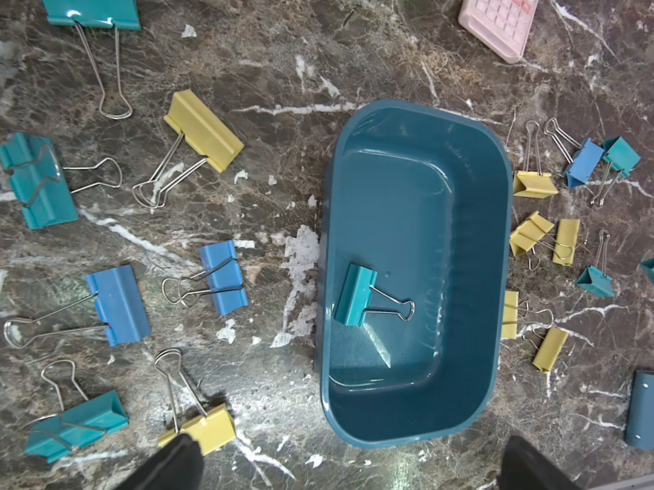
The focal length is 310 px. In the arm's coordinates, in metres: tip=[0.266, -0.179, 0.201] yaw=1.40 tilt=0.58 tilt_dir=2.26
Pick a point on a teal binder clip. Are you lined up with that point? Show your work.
Teal binder clip: at (67, 431)
Going straight down, the gripper lands at: (261, 329)
Error right in the image ≈ -0.128 m
Error up in the image ≈ -0.050 m
Image right, in the arm's axes = (cos(yaw), sin(yaw)) = (cos(1.40), sin(1.40)) = (0.170, 0.985)
Image up, in the arm's axes = (-sin(yaw), cos(yaw)) = (-0.985, 0.170)
Move = error right × image right + error up × image up = -0.128 × (0.170, 0.985) + (-0.050) × (-0.985, 0.170) = (0.027, -0.135) m
Target = tip + move = (0.266, -0.179) + (0.027, -0.135) = (0.293, -0.314) m
Length of the move = √(0.027² + (-0.135)²) = 0.138 m
Lined up (within 0.02 m)? 0.138 ≥ 0.02, so no
